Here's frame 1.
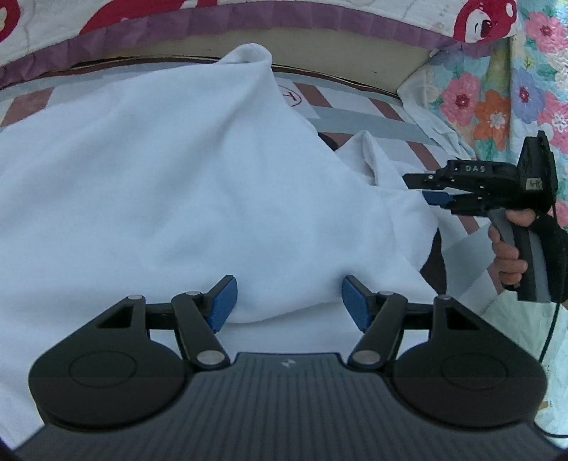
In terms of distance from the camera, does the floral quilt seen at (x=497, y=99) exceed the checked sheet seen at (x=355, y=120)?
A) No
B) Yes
B

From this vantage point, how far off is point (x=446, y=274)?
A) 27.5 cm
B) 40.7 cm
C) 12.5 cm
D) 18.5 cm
A

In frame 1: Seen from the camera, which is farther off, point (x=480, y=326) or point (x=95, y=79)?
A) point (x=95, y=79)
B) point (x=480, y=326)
A

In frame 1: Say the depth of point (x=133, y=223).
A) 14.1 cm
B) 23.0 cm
A

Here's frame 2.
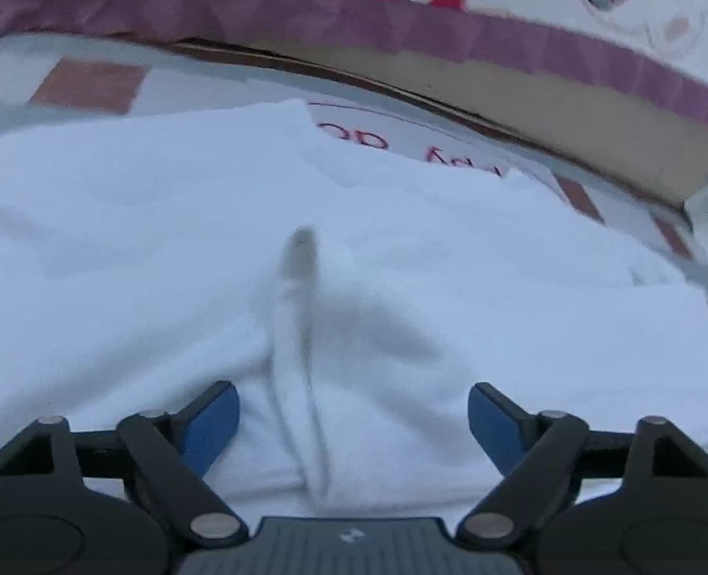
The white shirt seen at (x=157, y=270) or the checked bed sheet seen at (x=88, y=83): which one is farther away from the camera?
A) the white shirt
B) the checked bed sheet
B

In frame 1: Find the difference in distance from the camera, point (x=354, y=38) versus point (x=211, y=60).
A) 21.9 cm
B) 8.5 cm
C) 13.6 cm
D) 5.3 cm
D

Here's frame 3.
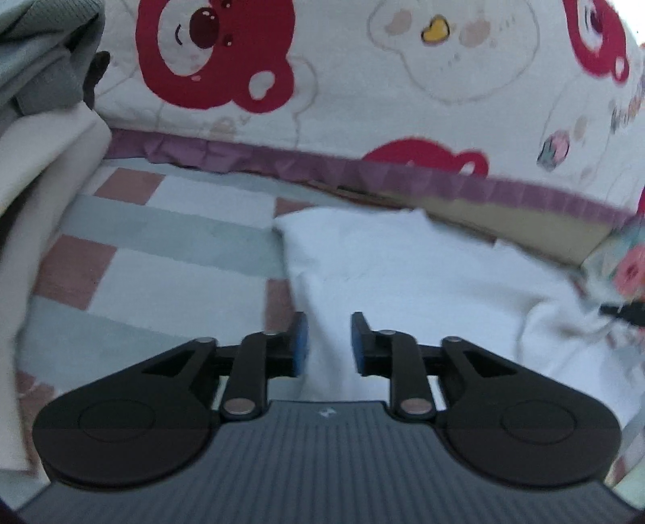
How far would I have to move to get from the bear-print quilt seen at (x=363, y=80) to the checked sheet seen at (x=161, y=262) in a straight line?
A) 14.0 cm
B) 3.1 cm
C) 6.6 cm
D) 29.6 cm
D

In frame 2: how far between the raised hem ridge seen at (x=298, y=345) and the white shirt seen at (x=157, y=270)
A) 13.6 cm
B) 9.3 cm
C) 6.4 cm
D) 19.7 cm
C

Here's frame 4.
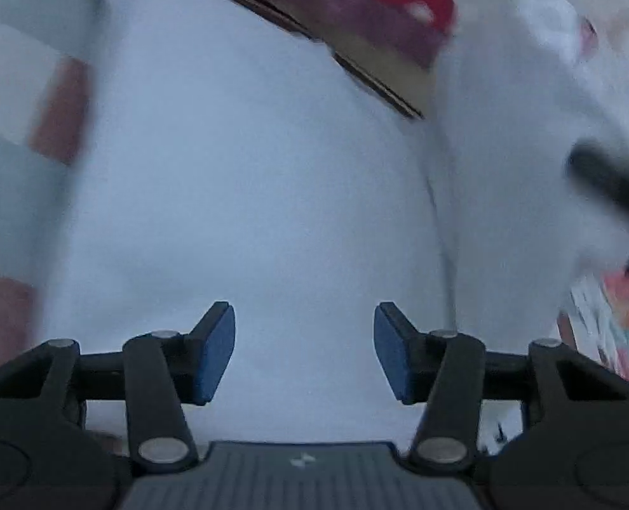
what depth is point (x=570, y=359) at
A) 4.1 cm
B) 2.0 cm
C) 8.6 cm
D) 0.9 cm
C

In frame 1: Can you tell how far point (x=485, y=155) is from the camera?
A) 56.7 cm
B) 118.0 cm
A

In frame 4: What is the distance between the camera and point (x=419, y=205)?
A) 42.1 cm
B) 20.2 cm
A

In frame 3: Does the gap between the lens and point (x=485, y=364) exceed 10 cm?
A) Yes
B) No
B

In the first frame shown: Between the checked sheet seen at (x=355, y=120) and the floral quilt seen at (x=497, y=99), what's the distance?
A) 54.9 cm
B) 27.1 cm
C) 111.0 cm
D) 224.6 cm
A

